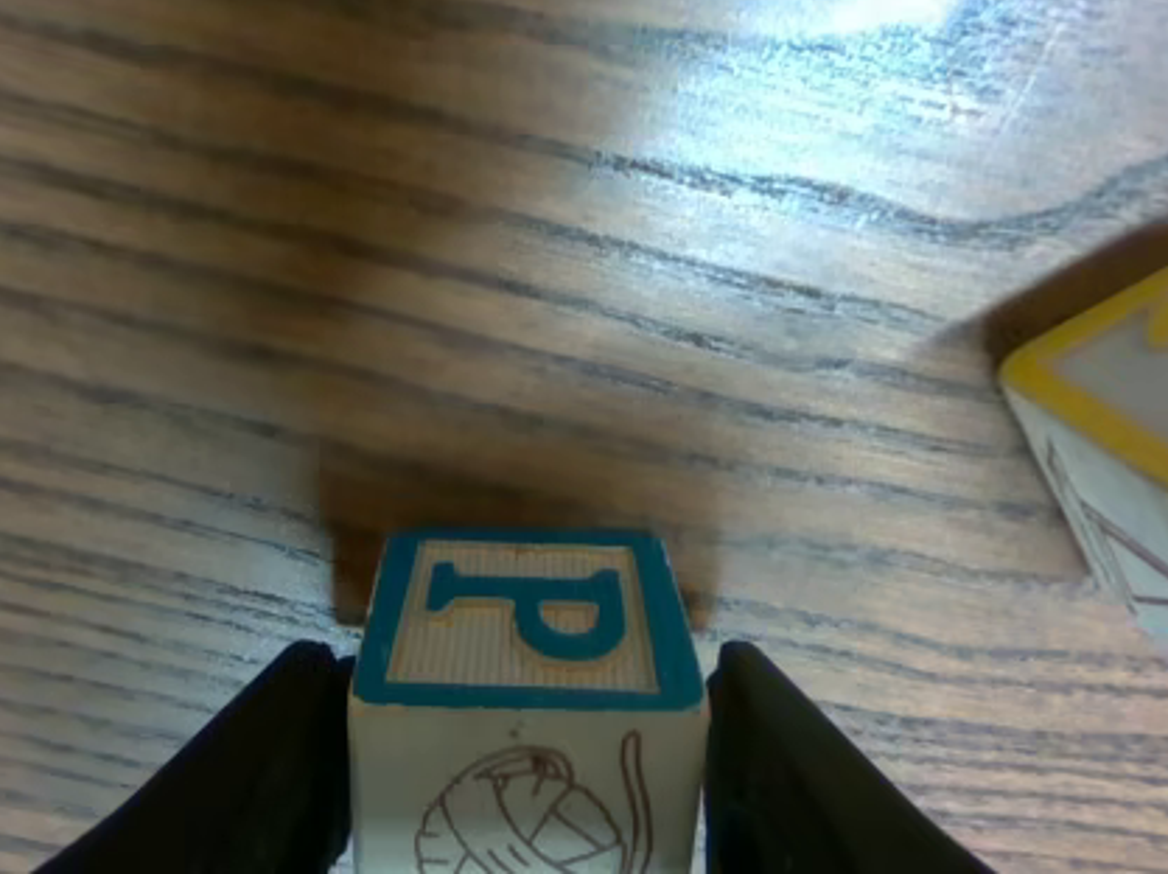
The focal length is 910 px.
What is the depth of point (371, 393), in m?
0.095
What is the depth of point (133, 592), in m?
0.104
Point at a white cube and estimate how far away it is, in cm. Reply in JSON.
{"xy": [527, 696], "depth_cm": 7.8}
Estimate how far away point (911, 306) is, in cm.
9.1
